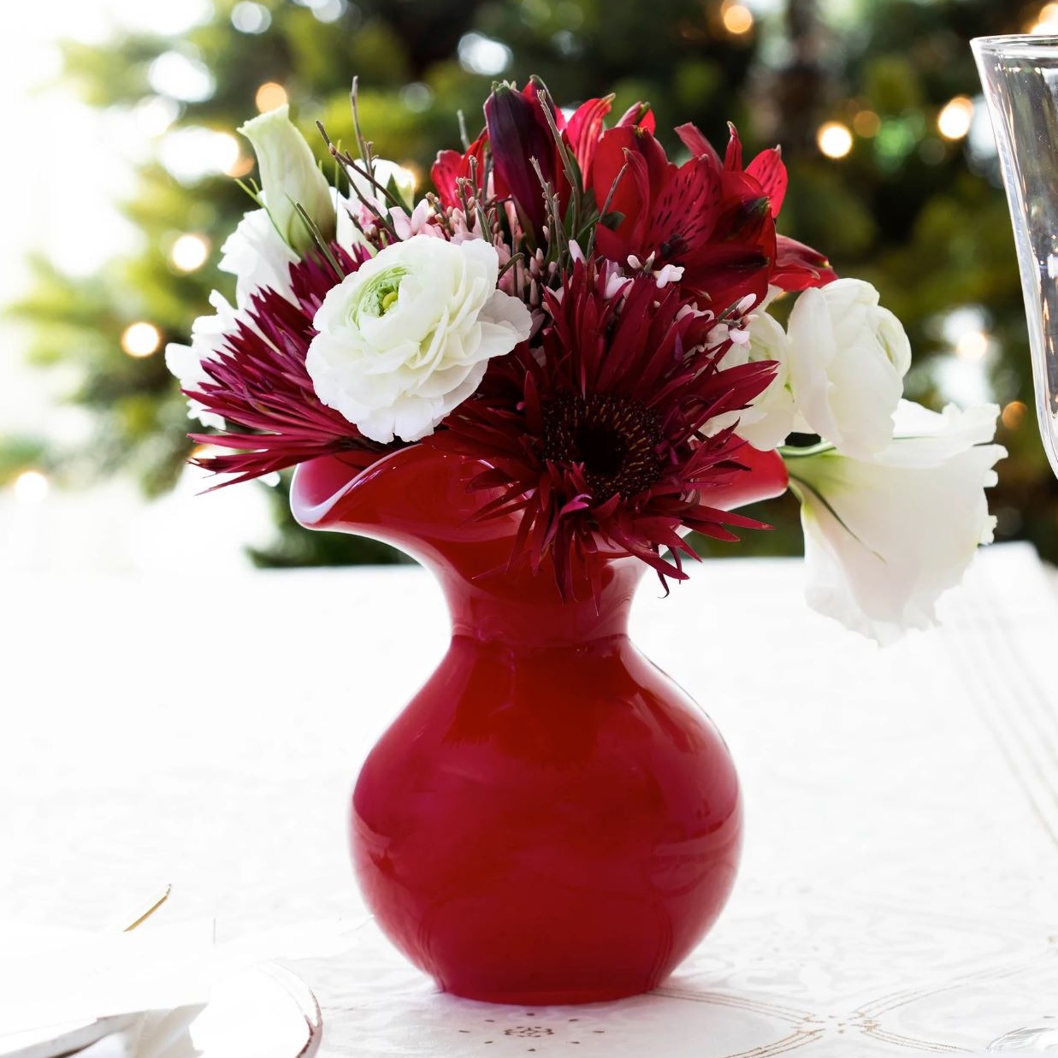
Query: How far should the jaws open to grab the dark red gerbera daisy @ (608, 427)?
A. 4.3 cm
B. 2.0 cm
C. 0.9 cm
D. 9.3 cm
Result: D. 9.3 cm
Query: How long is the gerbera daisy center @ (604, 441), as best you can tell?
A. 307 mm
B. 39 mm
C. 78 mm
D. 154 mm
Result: B. 39 mm
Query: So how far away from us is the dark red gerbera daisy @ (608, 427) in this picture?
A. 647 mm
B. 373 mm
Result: A. 647 mm
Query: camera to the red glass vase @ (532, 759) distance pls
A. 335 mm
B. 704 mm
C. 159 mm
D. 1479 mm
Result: B. 704 mm
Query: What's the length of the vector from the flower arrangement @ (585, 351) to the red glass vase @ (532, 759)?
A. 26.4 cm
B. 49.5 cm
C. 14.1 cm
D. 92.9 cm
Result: C. 14.1 cm
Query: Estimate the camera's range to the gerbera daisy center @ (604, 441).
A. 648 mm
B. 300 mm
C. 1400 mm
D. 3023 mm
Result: A. 648 mm
